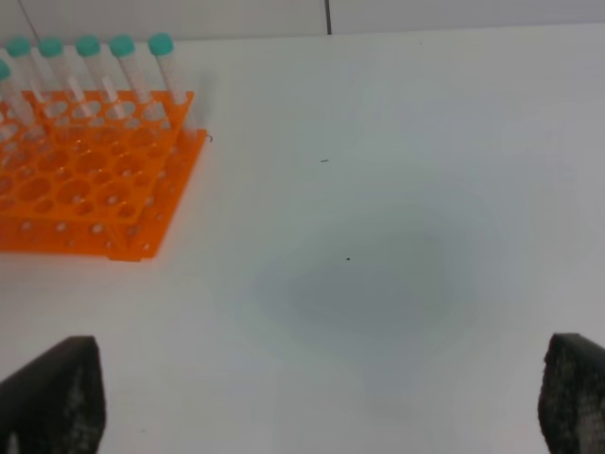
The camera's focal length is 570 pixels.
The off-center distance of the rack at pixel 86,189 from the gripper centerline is 0.184 metres left.
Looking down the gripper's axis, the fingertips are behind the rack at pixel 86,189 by 0.362 metres.
